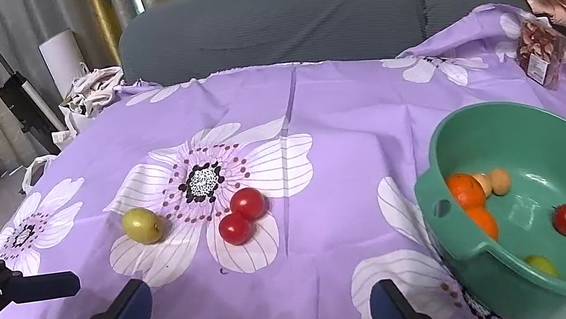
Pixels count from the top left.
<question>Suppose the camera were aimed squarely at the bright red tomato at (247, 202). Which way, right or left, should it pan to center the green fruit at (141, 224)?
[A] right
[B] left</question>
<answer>B</answer>
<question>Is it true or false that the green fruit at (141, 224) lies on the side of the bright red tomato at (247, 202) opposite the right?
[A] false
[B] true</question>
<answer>B</answer>
